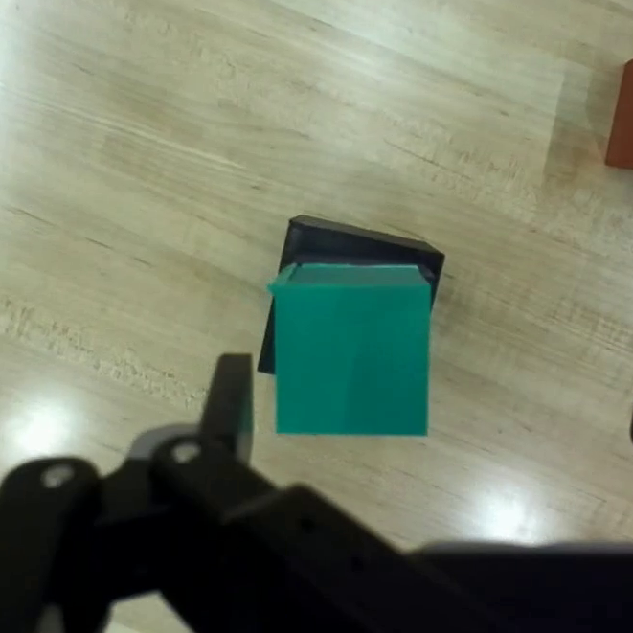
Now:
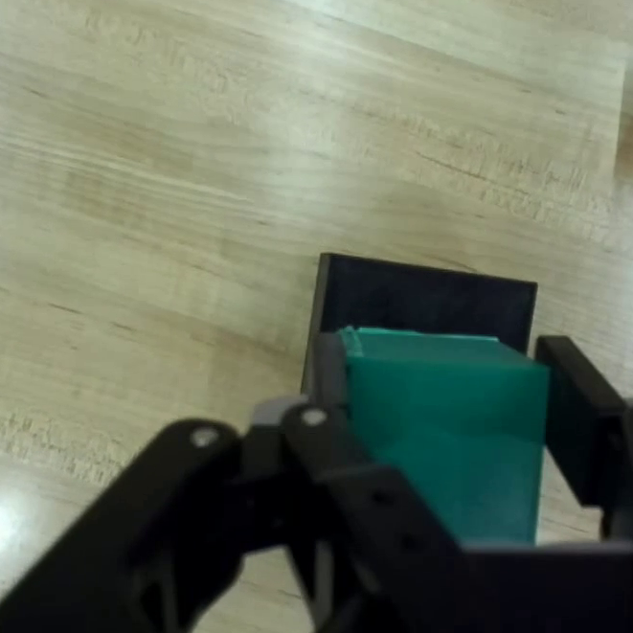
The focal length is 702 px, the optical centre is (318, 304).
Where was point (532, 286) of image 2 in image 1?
[438, 258]
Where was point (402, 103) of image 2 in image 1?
[374, 97]
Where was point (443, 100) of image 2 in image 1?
[408, 97]
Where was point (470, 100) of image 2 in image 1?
[430, 98]
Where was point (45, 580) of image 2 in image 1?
on the gripper
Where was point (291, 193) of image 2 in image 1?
[279, 165]
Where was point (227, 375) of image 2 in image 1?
[220, 306]
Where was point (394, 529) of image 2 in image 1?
on the gripper
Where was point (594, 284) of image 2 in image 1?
[519, 258]
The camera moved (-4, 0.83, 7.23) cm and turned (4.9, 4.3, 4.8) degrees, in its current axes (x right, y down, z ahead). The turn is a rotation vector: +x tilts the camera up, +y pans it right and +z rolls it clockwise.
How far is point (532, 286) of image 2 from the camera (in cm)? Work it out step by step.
Match in image 1: (438, 258)
Lens distortion: small
Corrected for the turn = (438, 258) rotated by (-4.9, -4.3, -4.8) degrees = (382, 311)
Shift in x = 382 − 532 = -150 px
Pixels from centre = 382 − 318 = 64 px
Depth = (focal length × move right − pixels from centre × move ahead) / shift = (702 × (-4) − 64 × 7.23) / (-150) = (-2808 − 462.72) / (-150) = -3270.72 / (-150) = 21.8 cm
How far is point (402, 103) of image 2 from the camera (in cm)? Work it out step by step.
Match in image 1: (374, 97)
Lens distortion: small
Corrected for the turn = (374, 97) rotated by (-4.9, -4.3, -4.8) degrees = (306, 159)
Shift in x = 306 − 402 = -96 px
Pixels from centre = 306 − 318 = -12 px
Depth = (focal length × move right − pixels from centre × move ahead) / shift = (702 × (-4) − (-12) × 7.23) / (-96) = (-2808 − (-86.76)) / (-96) = -2721.24 / (-96) = 28.3 cm
